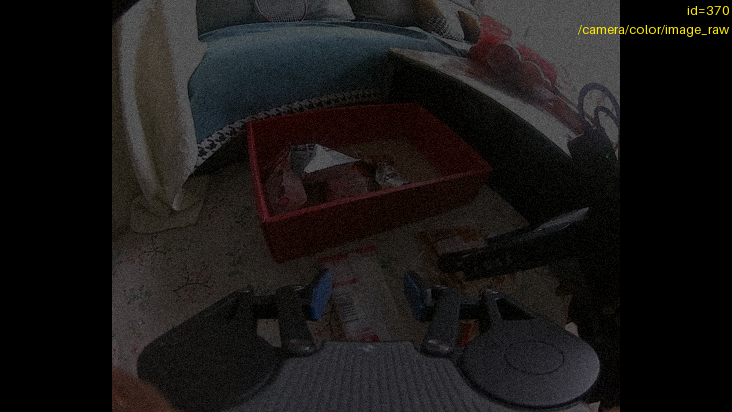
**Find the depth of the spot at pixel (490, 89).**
12.7 in.

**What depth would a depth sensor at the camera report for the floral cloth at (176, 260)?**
7.9 in.

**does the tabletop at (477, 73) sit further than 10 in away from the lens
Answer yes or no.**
Yes.

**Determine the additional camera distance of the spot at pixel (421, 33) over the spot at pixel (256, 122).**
10.3 in.

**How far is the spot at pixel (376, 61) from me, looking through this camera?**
14.4 in.

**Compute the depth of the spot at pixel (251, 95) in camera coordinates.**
9.9 in.

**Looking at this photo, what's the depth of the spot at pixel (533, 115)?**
11.9 in.

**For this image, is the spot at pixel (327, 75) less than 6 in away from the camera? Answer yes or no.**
No.

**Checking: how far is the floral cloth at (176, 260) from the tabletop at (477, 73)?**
24.5 in.

